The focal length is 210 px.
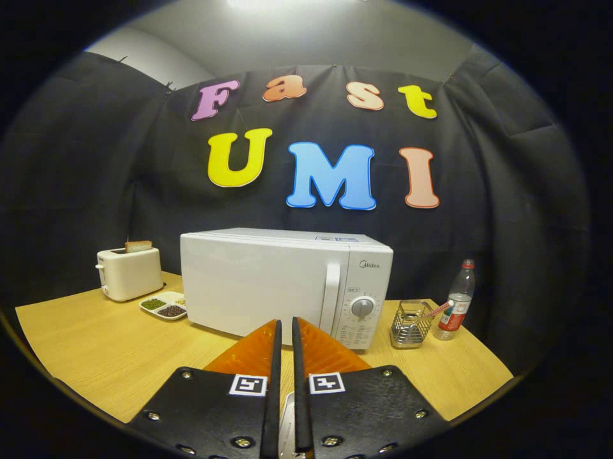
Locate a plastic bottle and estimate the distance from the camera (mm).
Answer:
(456, 301), 330 mm

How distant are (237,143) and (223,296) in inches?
30.18

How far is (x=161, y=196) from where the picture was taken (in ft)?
2.697

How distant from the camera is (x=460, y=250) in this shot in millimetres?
700

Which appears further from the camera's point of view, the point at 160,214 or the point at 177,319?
the point at 160,214

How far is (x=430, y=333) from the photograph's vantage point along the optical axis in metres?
0.381

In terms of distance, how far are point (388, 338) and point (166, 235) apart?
96.5 cm

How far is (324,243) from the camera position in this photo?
33.3 centimetres

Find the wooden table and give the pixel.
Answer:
(96, 347)

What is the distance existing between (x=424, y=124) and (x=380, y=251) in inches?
35.29

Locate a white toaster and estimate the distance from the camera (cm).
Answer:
[128, 273], 41.4 cm

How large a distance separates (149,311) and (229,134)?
0.868 meters

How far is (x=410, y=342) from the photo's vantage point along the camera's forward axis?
33.0cm

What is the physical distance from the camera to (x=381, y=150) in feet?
2.523

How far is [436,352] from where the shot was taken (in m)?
0.294

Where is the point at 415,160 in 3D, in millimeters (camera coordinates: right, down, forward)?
(463, -332, 755)

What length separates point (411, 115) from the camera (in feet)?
2.538

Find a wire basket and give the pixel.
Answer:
(410, 324)

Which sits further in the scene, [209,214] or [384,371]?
[209,214]

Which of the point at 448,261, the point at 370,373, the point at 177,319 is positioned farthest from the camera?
the point at 448,261

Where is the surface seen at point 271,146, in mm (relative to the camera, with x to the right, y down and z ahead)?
(-140, -398, 803)

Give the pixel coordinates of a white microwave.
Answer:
(281, 284)
